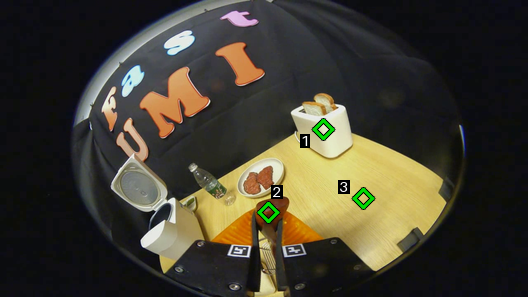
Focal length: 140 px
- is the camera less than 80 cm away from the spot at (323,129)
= Yes
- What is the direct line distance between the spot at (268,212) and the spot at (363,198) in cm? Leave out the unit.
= 26.7
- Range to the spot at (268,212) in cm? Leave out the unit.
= 9.4
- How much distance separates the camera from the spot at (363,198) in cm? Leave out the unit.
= 22.5
